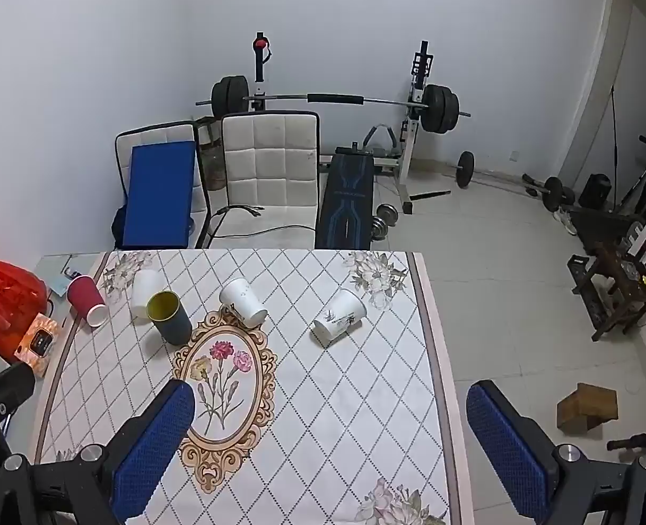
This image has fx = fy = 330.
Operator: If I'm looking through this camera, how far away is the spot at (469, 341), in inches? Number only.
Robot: 56.7
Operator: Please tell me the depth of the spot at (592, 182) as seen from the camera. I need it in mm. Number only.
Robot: 2233
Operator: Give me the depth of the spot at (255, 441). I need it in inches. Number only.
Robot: 19.1
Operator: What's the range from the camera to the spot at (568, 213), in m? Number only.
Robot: 2.213
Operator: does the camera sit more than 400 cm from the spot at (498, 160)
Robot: nope
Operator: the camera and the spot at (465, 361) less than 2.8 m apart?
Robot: yep
